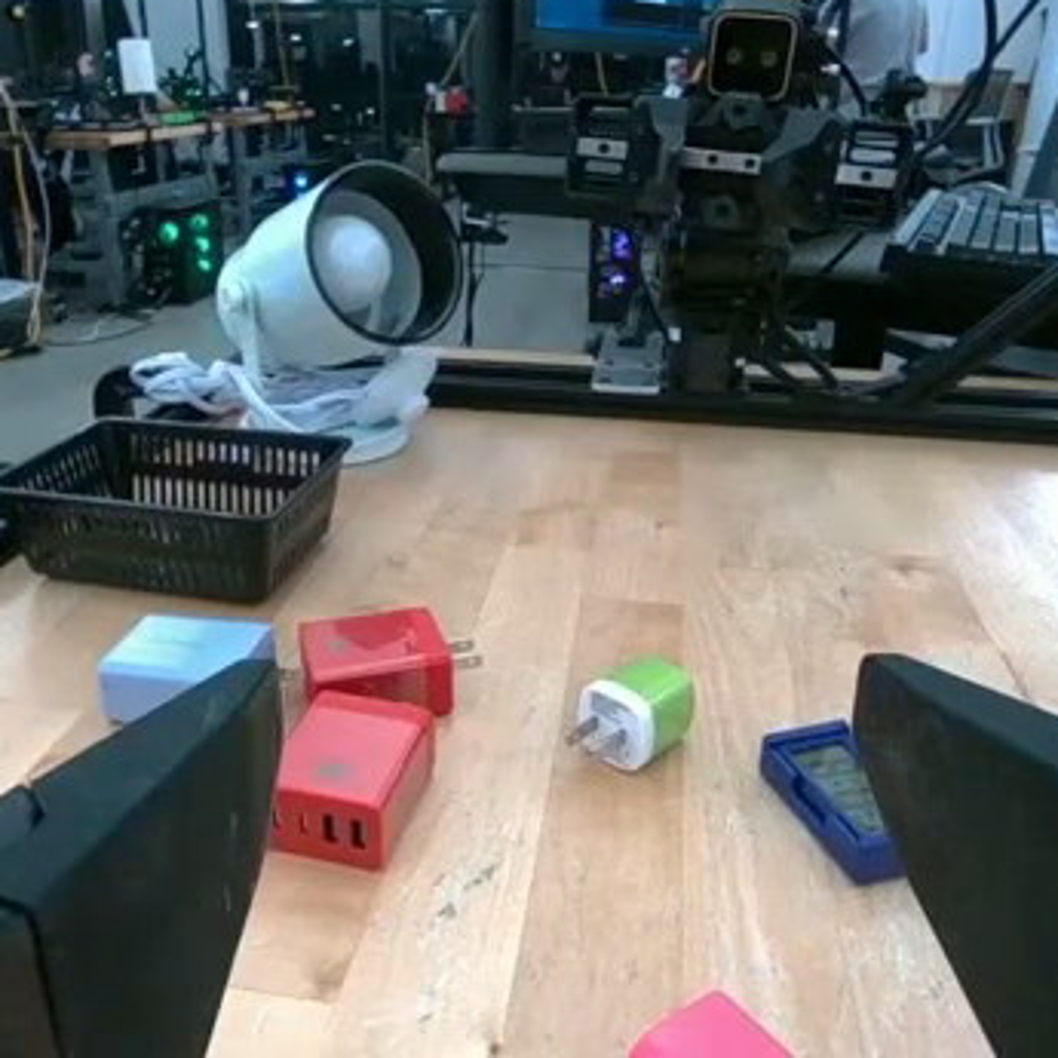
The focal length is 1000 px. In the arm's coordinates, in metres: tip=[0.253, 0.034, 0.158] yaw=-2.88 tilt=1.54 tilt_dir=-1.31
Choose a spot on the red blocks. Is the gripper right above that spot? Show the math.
Red blocks: at (351, 777)
Where the gripper would land: below the picture
Gap right in the picture ≈ -0.049 m
Gap up in the picture ≈ 0.172 m
Picture right, in the arm's axes = (cos(yaw), sin(yaw)) = (cos(-2.88), sin(-2.88)) = (-0.966, -0.259)
Picture up, in the arm's axes = (-sin(yaw), cos(yaw)) = (0.259, -0.966)
Move = gap right × picture right + gap up × picture up = -0.049 × (-0.966, -0.259) + 0.172 × (0.259, -0.966) = (0.092, -0.153) m
Target = tip + move = (0.253, 0.034) + (0.092, -0.153) = (0.345, -0.119) m
Distance to move = √(0.092² + (-0.153)²) = 0.179 m
Lined up (within 0.02 m)? 0.179 ≥ 0.02, so no
